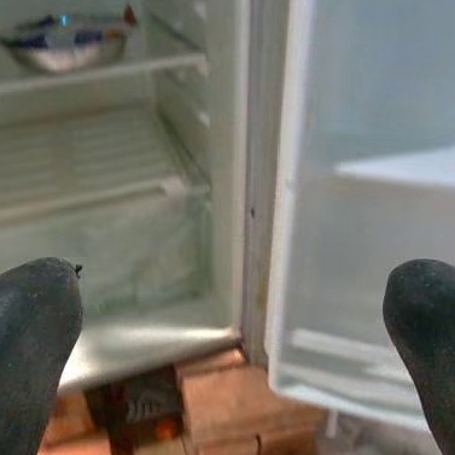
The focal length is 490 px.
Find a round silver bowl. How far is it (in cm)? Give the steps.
Location: (63, 40)
Edge pixels: (6, 50), (128, 35)
Size in pixels = sqrt((128 - 6)^2 + (50 - 35)^2) = 123 px
Physical size ≈ 13.3 cm
Depth = focal length * physical size / size in pixels = 490 * 13.3 / 123 = 53.0 cm
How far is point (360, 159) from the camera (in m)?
0.440
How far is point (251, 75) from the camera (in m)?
0.494
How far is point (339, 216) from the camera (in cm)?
47.9
